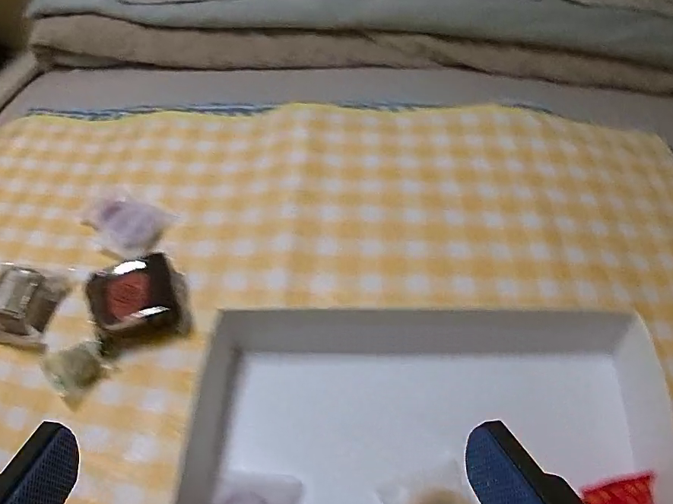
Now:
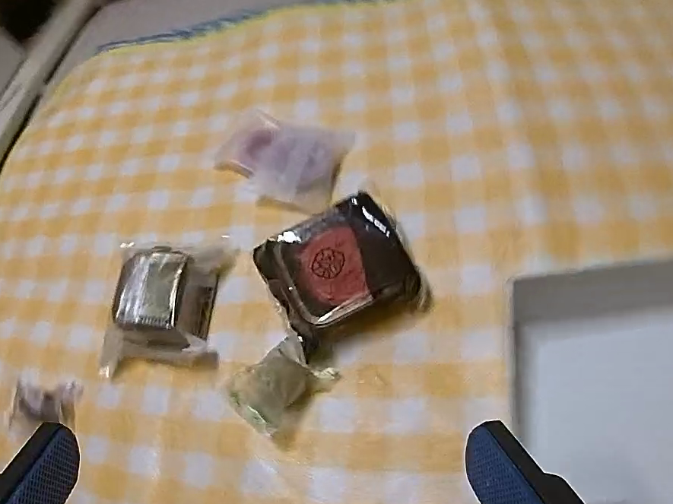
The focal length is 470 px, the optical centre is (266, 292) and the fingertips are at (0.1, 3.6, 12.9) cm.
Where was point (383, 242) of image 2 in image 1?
[163, 285]
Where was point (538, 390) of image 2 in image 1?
[246, 395]
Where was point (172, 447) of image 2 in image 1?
[3, 401]
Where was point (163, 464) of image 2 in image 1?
out of view
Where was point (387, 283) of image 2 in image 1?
[157, 311]
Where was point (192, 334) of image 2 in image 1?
[32, 328]
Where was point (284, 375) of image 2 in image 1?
[81, 361]
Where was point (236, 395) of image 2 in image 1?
[49, 370]
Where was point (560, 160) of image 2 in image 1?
[315, 247]
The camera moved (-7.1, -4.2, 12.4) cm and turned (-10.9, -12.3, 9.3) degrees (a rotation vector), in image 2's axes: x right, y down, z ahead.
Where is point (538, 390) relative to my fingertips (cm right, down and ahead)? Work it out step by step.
Same point in image 1: (246, 395)
Lens distortion: too large to triangulate
Depth ~ 19.6 cm
Right of the camera ~ 13.1 cm
Down from the camera ~ 4.7 cm
From the fingertips = (right, down, depth) - fingertips = (13.1, 4.7, 19.6) - (0.1, 3.6, 12.9) = (13.0, 1.1, 6.7) cm
Between the fingers? no
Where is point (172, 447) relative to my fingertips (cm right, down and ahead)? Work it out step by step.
Same point in image 1: (3, 401)
Lens distortion: too large to triangulate
Depth ~ 26.0 cm
Right of the camera ~ -5.5 cm
Down from the camera ~ 9.1 cm
From the fingertips = (right, down, depth) - fingertips = (-5.5, 9.1, 26.0) - (0.1, 3.6, 12.9) = (-5.6, 5.5, 13.1) cm
Between the fingers? no
